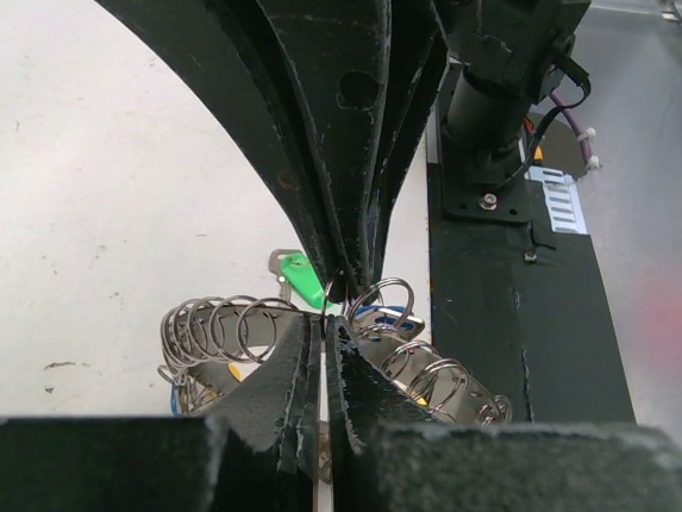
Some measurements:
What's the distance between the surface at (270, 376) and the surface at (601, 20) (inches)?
I get 26.6 inches.
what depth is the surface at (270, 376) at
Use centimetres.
9.7 centimetres from the camera.
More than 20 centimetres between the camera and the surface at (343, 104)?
nope
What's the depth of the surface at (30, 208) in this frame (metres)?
Estimated at 0.378 metres.
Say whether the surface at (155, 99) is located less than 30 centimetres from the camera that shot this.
nope
